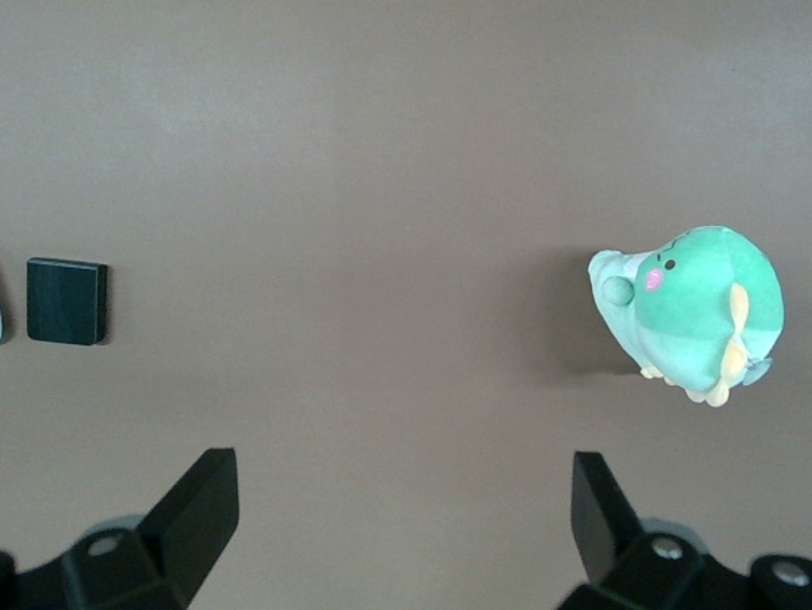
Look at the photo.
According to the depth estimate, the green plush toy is 40.5 centimeters from the camera.
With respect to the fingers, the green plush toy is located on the right.
